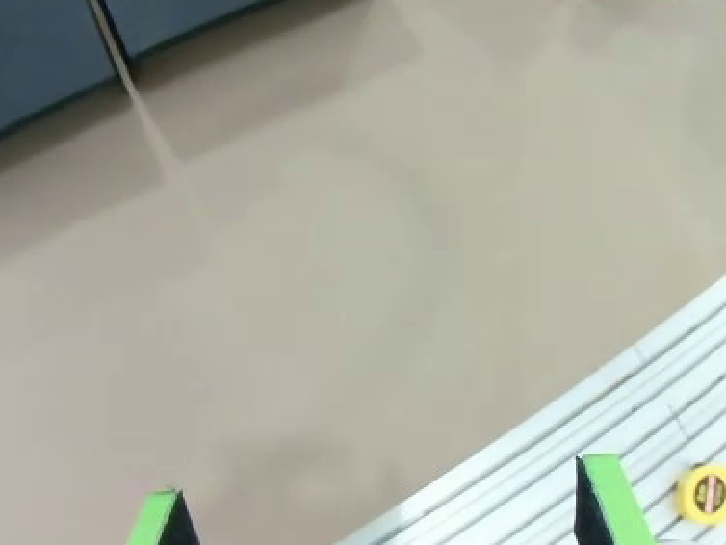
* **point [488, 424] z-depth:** 0.491 metres.
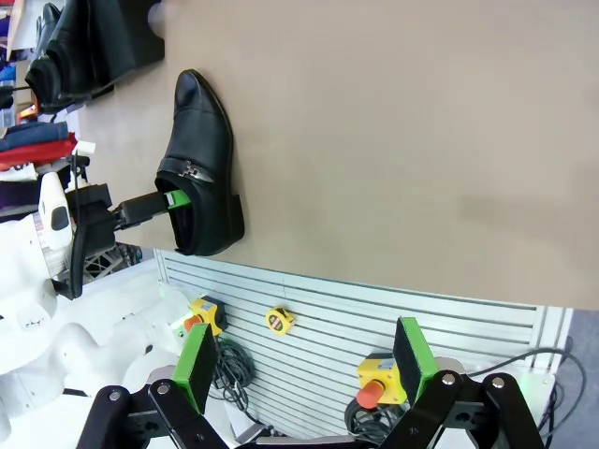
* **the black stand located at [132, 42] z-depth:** 0.455 metres.
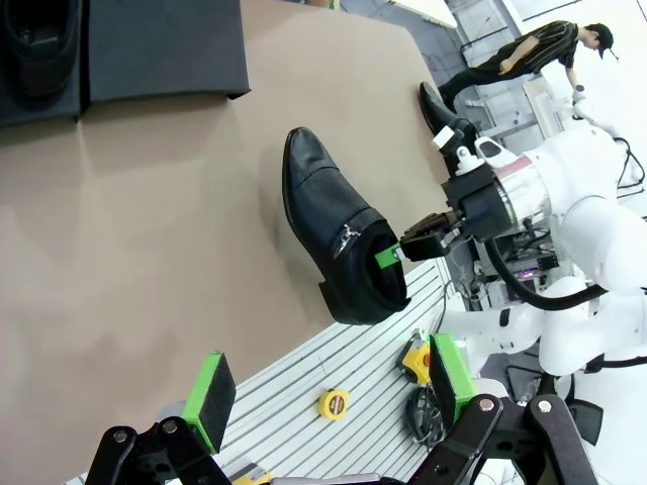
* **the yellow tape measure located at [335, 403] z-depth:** 0.678 metres.
